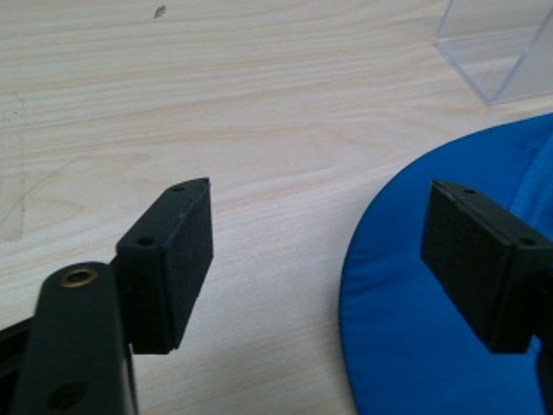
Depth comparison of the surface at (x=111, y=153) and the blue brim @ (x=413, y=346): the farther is the surface at (x=111, y=153).
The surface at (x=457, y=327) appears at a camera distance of 5 inches.
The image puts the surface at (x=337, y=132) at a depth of 8 inches.
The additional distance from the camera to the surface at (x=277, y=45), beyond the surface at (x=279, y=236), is 3 inches.
